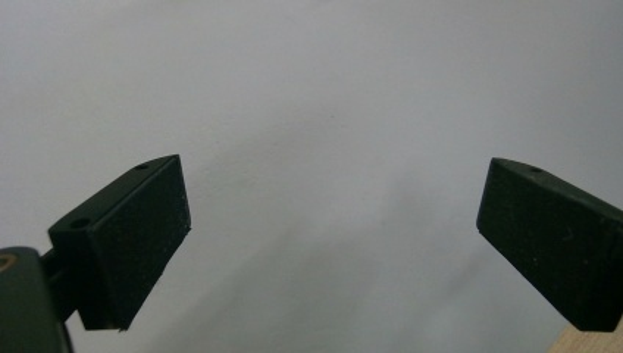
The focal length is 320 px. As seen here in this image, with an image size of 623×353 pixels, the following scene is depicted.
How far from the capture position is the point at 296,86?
18.5 cm

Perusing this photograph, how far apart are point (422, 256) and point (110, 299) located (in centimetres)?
11.2

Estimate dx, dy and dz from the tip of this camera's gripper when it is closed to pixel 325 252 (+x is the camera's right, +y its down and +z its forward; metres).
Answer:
(-0.004, 0.030, 0.025)

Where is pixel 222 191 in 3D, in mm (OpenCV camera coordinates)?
(-43, 7, 152)

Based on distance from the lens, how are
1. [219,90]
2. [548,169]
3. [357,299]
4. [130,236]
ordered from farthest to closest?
1. [219,90]
2. [548,169]
3. [357,299]
4. [130,236]

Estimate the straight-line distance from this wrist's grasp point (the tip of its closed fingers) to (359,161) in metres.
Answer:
0.050

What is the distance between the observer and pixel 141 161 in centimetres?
16.3

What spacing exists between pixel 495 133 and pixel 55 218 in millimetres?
220

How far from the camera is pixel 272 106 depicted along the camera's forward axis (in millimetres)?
177

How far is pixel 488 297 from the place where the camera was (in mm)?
125

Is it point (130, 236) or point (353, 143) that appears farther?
point (353, 143)

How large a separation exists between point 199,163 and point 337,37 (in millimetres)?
119

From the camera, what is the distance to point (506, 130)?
0.539ft

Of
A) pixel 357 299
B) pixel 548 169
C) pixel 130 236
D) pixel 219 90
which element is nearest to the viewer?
pixel 130 236

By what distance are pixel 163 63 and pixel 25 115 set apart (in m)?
0.081

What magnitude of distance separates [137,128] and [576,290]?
0.627ft

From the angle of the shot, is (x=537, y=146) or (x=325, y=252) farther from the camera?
(x=537, y=146)

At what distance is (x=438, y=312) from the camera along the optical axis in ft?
0.405

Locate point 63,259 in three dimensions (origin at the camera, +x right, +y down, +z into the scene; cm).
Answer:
(-4.9, 1.6, 6.2)

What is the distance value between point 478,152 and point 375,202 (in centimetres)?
6.0

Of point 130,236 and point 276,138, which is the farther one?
point 276,138

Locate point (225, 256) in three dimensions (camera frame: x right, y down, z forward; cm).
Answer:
(-3.7, 3.4, 13.7)

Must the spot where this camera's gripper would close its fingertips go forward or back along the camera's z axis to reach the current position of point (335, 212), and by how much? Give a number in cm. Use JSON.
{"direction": "forward", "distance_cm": 3.4}

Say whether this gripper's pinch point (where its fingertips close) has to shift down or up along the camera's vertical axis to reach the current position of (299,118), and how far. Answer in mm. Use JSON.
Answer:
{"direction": "up", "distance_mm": 33}

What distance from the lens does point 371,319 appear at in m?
0.123

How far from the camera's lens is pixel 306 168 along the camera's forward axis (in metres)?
0.157

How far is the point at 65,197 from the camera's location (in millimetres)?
154
